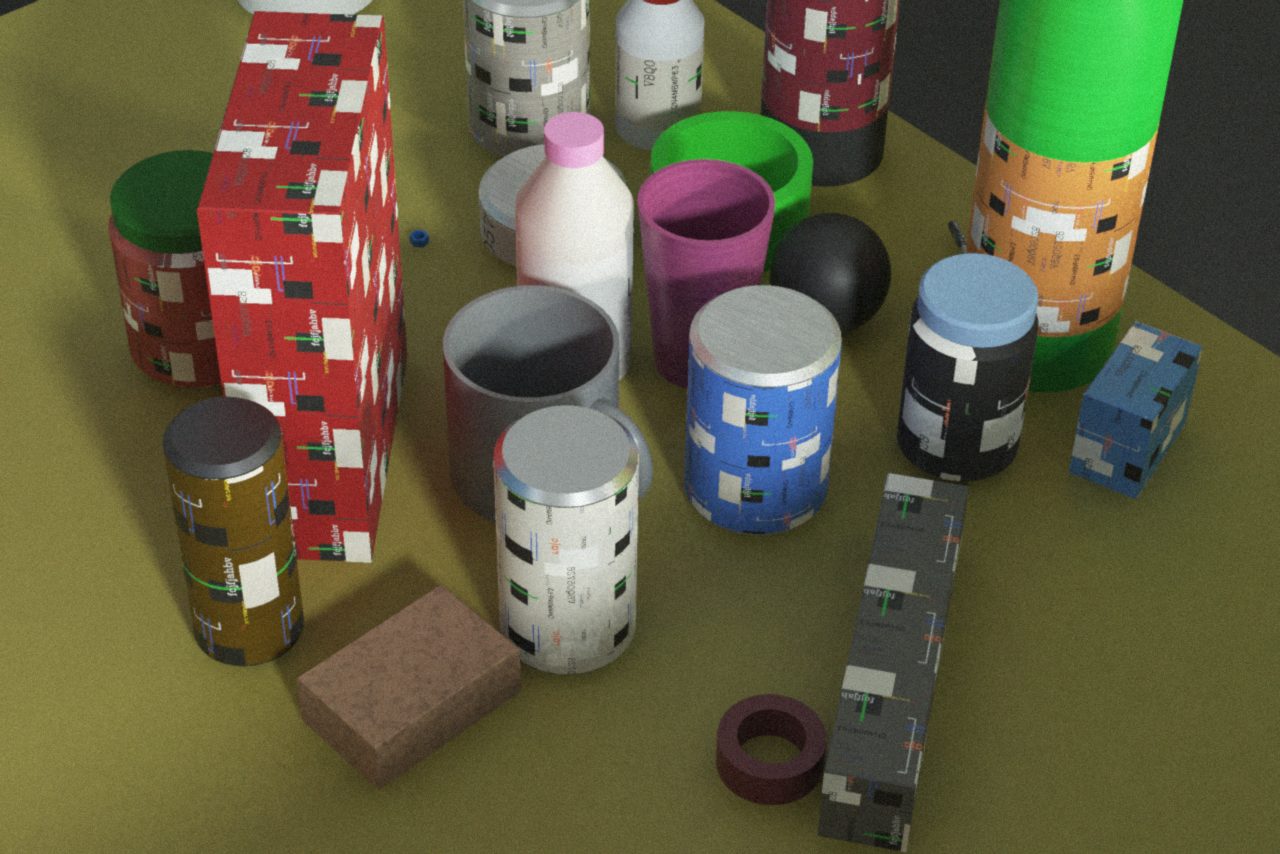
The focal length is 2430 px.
object length the can at column 567, row 538: 0.13 m
the can at column 567, row 538 width, estimated: 0.06 m
real distance the bottle at column 578, row 223 to the ball at column 834, row 266: 0.15 m
